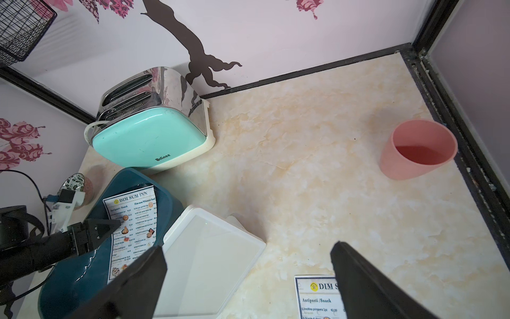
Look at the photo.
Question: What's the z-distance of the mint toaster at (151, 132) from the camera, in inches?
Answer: 16.4 in

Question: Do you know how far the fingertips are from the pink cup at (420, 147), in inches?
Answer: 14.5 in

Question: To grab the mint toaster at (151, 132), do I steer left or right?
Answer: left

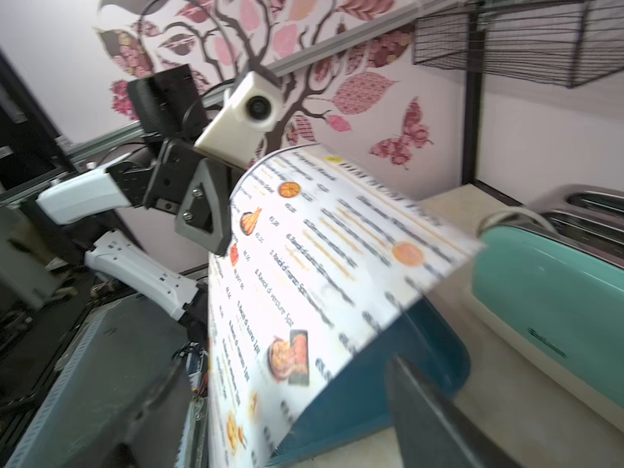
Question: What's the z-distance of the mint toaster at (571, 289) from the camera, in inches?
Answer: 12.0 in

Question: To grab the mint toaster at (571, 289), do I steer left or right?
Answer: right

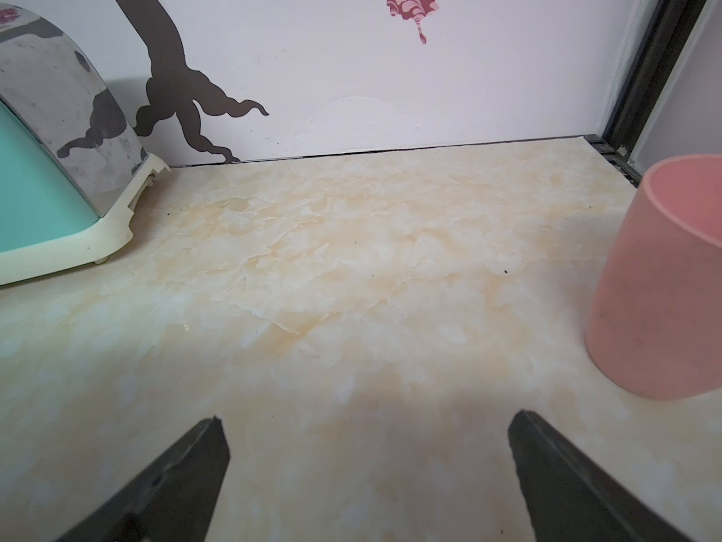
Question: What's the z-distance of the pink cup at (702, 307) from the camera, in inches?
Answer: 4.8 in

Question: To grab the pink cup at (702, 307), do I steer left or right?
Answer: right

